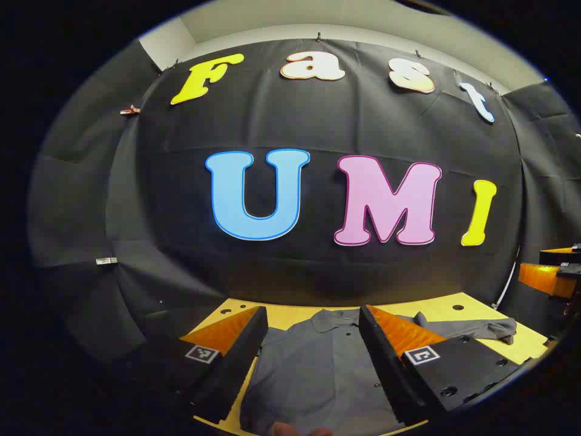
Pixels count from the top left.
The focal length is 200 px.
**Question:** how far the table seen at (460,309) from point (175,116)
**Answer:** Around 146.7 cm.

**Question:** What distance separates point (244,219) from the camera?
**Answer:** It's roughly 61.4 cm from the lens.

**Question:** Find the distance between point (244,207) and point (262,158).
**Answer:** 18.4 cm

